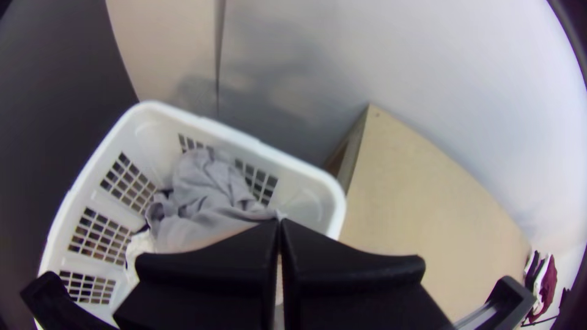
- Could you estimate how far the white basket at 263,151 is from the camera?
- 309 millimeters
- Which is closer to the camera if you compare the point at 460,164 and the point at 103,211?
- the point at 103,211
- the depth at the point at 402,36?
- 288 millimeters
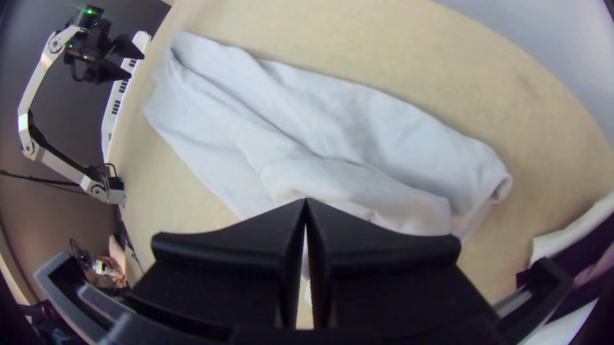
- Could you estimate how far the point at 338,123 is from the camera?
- 190 millimeters
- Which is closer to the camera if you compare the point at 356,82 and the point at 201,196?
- the point at 356,82
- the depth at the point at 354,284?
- 38 millimeters
